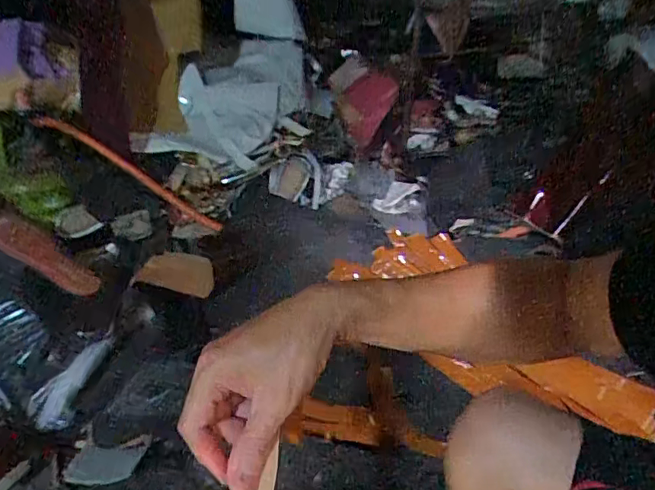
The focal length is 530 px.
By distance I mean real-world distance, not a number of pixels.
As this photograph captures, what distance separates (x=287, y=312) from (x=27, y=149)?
975mm

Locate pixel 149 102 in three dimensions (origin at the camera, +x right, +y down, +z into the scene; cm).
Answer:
(-38.8, -31.1, 114.6)

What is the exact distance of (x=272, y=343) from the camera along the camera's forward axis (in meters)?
0.352

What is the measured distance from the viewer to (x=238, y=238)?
1.125 m

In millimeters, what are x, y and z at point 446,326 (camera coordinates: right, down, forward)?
(93, 63, 410)

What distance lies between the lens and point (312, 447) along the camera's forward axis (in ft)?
2.117

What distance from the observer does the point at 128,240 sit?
111.6 cm

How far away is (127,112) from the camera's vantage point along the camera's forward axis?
117.7 centimetres

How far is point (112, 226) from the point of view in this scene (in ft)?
3.634

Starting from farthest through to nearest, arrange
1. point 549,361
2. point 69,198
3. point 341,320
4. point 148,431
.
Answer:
point 69,198, point 148,431, point 549,361, point 341,320

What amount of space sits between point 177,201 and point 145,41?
326mm

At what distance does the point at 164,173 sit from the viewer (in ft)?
3.771

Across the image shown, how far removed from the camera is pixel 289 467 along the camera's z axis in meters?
0.619

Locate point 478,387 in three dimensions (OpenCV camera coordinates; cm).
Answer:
(13.5, 12.8, 47.0)

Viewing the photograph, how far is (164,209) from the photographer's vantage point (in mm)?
1131

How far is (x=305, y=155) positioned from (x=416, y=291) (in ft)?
2.993

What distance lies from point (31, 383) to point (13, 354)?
0.053m

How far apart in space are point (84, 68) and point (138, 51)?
219 millimetres

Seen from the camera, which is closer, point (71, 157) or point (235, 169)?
point (71, 157)

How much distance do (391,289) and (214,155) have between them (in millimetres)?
963

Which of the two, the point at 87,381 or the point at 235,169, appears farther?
the point at 235,169

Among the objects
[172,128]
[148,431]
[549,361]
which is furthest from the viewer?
[172,128]

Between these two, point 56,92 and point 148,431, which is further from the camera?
point 56,92
